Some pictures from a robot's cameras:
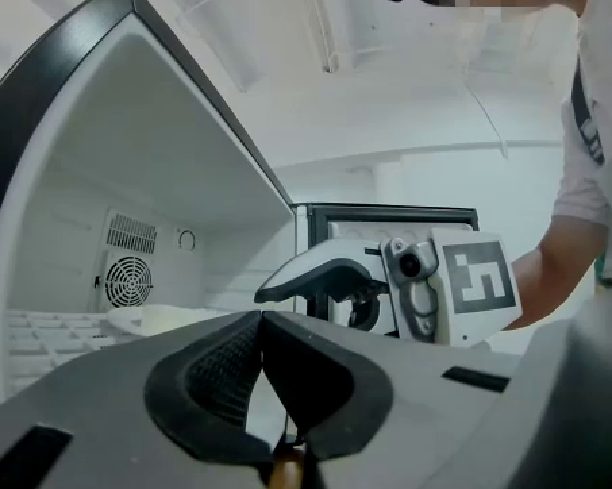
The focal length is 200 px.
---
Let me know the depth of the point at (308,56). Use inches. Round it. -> 84
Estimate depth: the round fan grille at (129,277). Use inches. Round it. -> 10
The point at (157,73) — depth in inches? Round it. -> 3
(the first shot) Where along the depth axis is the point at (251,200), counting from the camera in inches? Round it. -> 13
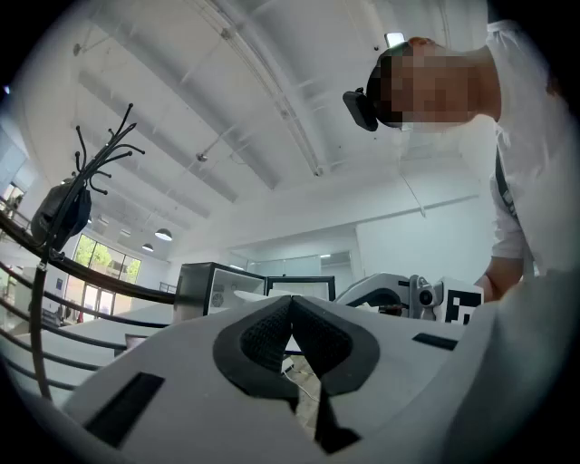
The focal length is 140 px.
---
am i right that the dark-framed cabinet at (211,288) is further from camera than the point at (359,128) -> No.
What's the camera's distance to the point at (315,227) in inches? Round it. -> 106
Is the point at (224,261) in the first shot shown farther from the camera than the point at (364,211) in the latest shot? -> No.
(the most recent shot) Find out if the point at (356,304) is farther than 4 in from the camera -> Yes.
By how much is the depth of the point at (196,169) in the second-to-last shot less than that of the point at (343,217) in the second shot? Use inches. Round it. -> 90
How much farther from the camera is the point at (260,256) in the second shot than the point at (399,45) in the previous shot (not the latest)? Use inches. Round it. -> 99
